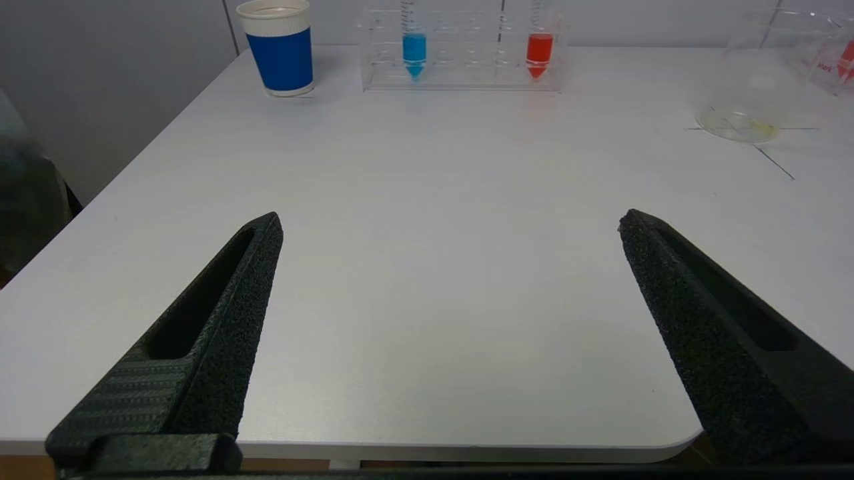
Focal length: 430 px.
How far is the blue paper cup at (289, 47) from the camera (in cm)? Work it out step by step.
Actual size ≈ 6.3 cm
Opposite edges: (252, 49), (310, 46)
Apparent size = √((310 - 252)² + (49 - 46)²) = 58 px
Distance = focal length × actual size / apparent size = 430 × 6.3 / 58 = 46.7 cm
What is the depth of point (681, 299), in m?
0.093
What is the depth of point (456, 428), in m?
0.213
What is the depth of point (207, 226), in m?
0.330
